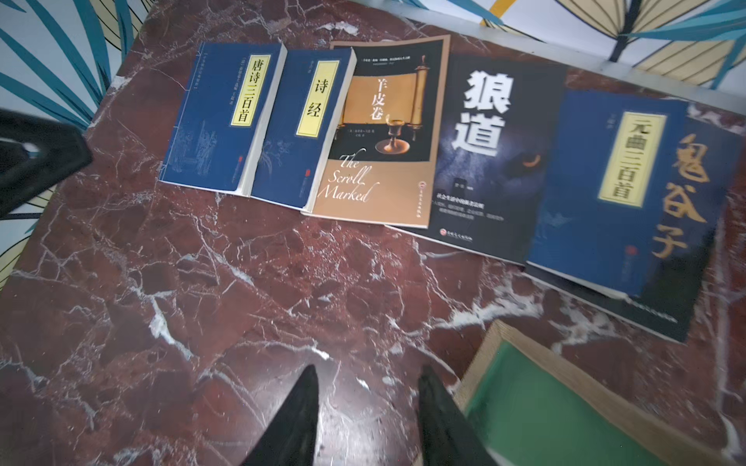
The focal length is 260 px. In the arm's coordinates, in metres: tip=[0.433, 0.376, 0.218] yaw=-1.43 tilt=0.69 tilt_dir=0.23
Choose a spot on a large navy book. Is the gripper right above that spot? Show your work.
Large navy book: at (503, 98)
Spot straight below the gripper: (380, 320)
Error right in the image ~ 0.140 m
Error up in the image ~ 0.227 m
Image right, in the arm's axes = (cos(yaw), sin(yaw)) = (cos(-1.43), sin(-1.43)) = (0.140, -0.990)
Image up, in the arm's axes = (-sin(yaw), cos(yaw)) = (0.990, 0.140)
Move = error right * image right + error up * image up = 0.140 * (0.140, -0.990) + 0.227 * (0.990, 0.140) = (0.244, -0.107) m
Goal = tip + move = (0.433, 0.376) + (0.244, -0.107) = (0.677, 0.269) m
Distance to move = sqrt(0.244**2 + (-0.107)**2) = 0.266 m
Lined up (within 0.02 m)? 0.266 >= 0.02, so no
